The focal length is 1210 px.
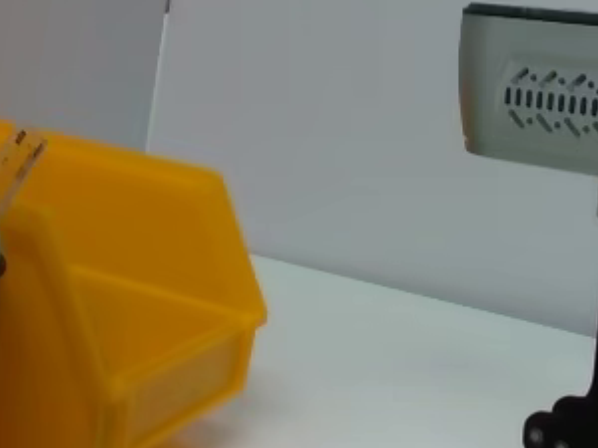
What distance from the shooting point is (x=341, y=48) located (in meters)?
0.872

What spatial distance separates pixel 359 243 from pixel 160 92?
18.9 cm

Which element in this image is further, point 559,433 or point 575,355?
point 575,355

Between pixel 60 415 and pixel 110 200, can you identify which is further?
pixel 110 200

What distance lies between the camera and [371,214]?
88.4 cm

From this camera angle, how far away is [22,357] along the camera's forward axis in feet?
1.452

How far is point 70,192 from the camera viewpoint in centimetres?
57.4

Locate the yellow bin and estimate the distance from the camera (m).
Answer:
(114, 297), 0.566 m

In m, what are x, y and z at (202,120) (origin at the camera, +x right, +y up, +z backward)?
(-0.072, 0.078, -0.910)

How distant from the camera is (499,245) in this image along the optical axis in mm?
859

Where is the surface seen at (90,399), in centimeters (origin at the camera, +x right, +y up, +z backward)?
(-7.4, -6.2, -43.5)

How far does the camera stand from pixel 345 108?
87.7 centimetres

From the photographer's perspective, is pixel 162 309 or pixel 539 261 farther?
pixel 539 261

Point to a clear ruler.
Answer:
(8, 164)

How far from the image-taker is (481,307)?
868 millimetres

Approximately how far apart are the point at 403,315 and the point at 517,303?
0.322ft

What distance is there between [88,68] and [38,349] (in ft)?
1.348

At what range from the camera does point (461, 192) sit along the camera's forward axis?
2.828ft

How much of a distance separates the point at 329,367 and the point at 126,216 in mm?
178
